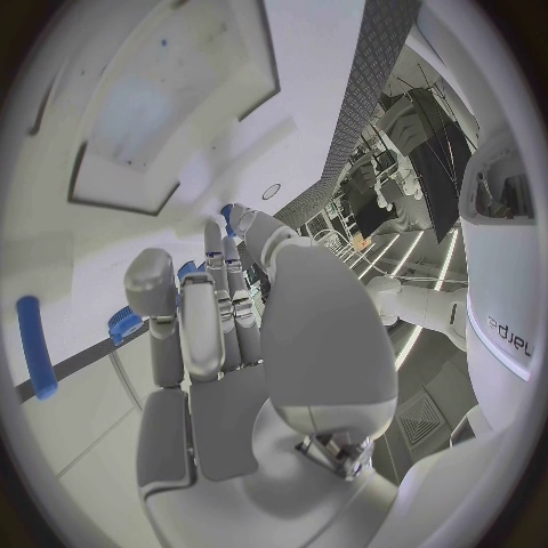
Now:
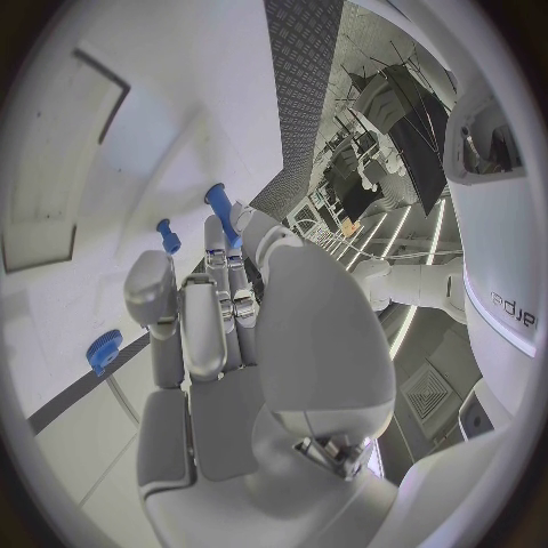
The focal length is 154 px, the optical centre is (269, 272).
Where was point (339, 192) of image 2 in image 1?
[354, 206]
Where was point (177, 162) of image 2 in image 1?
[255, 156]
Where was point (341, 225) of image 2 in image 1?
[353, 239]
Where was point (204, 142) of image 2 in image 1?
[279, 145]
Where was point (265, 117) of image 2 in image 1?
[321, 134]
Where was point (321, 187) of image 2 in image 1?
[336, 198]
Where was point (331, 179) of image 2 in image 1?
[347, 192]
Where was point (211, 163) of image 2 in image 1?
[275, 164]
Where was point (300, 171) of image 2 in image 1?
[329, 183]
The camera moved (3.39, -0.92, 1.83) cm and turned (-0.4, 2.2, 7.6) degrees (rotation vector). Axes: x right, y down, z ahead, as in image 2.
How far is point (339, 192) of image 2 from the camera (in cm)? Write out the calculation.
Same point in image 1: (354, 206)
Lens distortion: too large to triangulate
Depth by eye ≈ 237.9 cm
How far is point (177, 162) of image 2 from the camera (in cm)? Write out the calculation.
Same point in image 1: (255, 156)
Lens distortion: too large to triangulate
Depth by eye ≈ 7.4 cm
